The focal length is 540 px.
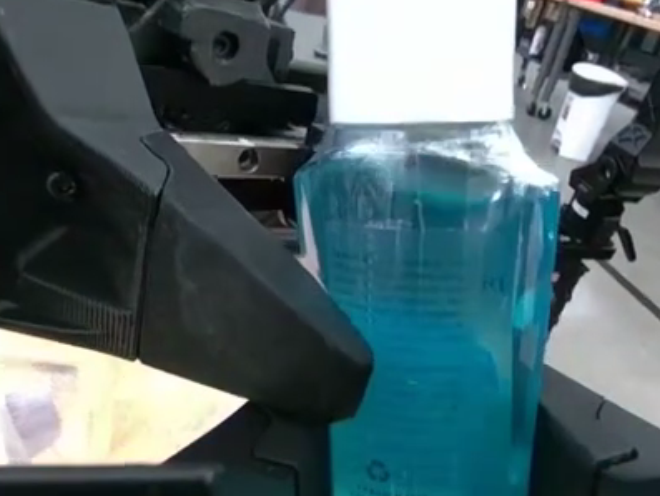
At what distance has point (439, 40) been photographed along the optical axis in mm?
68

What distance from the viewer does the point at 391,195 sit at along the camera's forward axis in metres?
0.063

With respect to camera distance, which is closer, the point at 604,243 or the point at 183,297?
the point at 183,297

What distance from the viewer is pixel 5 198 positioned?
0.087 metres

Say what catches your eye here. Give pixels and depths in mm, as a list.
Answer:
- white cap [423, 39]: 68 mm

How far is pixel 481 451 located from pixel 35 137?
7.9 centimetres

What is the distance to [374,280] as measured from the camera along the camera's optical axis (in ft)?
0.221

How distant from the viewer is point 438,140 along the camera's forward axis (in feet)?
0.216

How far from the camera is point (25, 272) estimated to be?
0.299 feet

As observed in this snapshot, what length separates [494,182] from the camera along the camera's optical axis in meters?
0.062

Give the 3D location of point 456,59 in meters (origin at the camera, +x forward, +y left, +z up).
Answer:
(0.068, -0.016, 0.024)

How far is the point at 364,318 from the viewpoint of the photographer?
0.069 meters

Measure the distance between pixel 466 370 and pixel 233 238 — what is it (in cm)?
3.5

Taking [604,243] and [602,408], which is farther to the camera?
[604,243]

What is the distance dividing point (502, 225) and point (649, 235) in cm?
341.5

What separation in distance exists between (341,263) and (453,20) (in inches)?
1.33

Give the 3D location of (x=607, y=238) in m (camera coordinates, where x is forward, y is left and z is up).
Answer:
(0.701, -0.372, 0.012)
